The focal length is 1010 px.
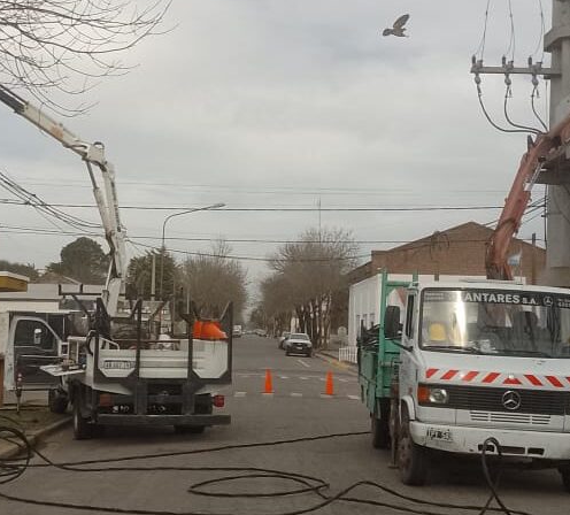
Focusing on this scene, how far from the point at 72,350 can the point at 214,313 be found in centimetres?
261

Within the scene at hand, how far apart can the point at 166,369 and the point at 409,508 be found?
646 centimetres

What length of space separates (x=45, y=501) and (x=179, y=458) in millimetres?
3875

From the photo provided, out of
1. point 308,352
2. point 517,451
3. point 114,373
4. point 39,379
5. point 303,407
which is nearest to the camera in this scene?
point 517,451

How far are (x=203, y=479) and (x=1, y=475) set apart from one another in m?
2.34

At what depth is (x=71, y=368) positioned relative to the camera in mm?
17207

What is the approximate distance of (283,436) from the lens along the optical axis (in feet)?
55.8

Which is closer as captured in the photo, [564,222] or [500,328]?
[500,328]

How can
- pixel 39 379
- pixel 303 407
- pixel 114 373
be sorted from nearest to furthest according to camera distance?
1. pixel 114 373
2. pixel 39 379
3. pixel 303 407

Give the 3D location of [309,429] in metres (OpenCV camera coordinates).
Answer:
(0.45, 3.14, 18.44)

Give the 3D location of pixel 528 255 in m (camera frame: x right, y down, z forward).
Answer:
(17.98, -0.13, 75.23)

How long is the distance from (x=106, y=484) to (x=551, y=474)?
582 cm

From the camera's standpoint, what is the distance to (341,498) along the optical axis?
10373 millimetres

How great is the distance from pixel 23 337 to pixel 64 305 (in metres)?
3.30

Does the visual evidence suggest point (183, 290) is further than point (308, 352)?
No

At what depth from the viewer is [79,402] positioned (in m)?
16.3

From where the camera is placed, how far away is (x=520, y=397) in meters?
11.0

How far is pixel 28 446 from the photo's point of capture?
1301 centimetres

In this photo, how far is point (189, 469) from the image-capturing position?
12.7 metres

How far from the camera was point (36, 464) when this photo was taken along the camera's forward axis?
1275cm

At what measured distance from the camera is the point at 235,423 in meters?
19.2

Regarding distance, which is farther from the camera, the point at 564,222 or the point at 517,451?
the point at 564,222

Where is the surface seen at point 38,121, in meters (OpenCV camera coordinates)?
(-4.28, -2.36, 17.34)
